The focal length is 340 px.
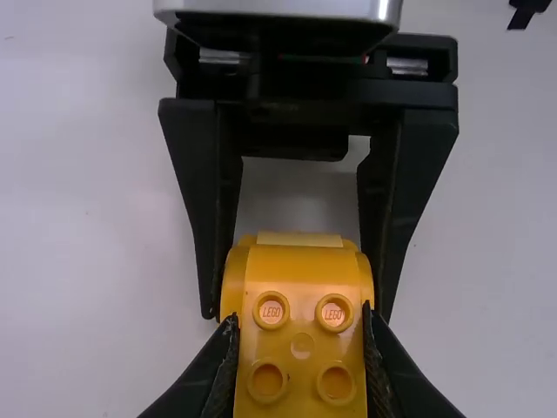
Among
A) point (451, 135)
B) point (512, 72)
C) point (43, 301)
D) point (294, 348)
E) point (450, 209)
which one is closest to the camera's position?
point (294, 348)

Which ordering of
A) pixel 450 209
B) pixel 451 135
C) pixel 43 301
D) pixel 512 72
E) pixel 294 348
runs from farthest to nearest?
pixel 512 72 → pixel 450 209 → pixel 43 301 → pixel 451 135 → pixel 294 348

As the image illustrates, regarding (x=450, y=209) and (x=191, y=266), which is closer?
(x=191, y=266)

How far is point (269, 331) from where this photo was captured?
0.296 feet

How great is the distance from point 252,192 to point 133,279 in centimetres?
7.0

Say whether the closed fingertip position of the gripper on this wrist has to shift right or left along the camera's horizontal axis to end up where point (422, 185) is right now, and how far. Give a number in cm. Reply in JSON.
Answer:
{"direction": "right", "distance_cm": 4.6}

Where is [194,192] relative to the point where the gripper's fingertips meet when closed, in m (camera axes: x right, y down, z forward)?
(-0.032, -0.041, 0.022)

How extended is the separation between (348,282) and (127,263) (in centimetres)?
10.9

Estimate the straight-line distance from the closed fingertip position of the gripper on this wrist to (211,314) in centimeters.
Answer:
4.5

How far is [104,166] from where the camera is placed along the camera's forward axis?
0.596 ft

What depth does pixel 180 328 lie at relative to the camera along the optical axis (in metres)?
0.144

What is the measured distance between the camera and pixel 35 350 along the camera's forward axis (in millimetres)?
137

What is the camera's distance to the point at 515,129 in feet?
0.679

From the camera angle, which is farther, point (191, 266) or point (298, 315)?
point (191, 266)

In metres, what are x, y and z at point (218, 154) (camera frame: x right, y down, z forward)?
(-0.023, -0.019, 0.115)

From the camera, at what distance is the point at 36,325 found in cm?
14.2

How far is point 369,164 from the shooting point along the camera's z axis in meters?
0.142

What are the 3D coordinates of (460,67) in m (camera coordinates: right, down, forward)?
(0.121, -0.100, 0.232)

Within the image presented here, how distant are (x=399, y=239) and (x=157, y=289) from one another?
0.106 meters

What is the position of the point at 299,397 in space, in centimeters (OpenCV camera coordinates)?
(0.3, 4.7, 8.5)

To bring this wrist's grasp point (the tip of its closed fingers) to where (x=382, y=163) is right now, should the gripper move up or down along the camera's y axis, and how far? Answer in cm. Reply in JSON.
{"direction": "up", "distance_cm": 5.2}

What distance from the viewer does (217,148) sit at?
0.114m

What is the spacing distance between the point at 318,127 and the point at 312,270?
0.240ft

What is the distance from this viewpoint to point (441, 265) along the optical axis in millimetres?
162

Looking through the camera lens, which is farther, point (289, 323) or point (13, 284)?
point (13, 284)

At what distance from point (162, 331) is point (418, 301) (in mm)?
113

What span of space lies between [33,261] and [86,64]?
0.136 meters
